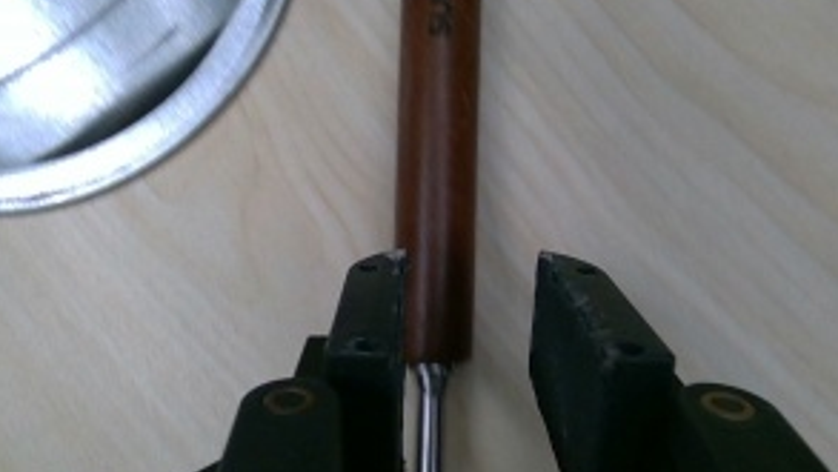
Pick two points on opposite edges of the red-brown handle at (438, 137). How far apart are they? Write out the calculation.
Real size ≈ 1.7 cm
Edge pixels: (398, 136), (475, 138)
Size in pixels = √((475 - 398)² + (138 - 136)²) = 77 px
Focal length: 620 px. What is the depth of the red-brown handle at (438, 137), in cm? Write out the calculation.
Distance = focal length · real size / size in pixels = 620 · 1.7 / 77 = 13.7 cm
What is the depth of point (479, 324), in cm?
14.1
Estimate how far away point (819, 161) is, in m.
0.14
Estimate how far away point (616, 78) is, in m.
0.14
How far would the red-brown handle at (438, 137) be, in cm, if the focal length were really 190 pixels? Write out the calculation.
Distance = focal length · real size / size in pixels = 190 · 1.7 / 77 = 4.2 cm
